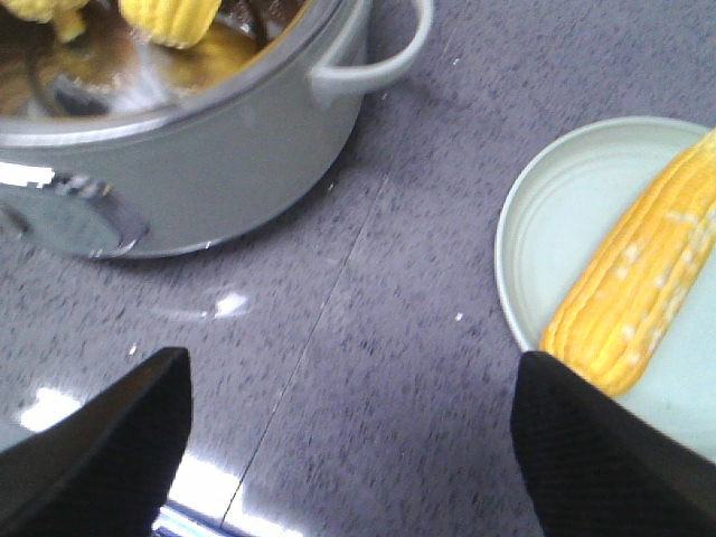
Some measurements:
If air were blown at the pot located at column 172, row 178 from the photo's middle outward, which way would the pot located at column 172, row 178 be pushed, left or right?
Left
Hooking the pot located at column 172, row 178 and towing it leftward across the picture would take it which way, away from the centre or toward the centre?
Away from the centre
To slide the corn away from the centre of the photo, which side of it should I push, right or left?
Left
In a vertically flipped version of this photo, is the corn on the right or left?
Right
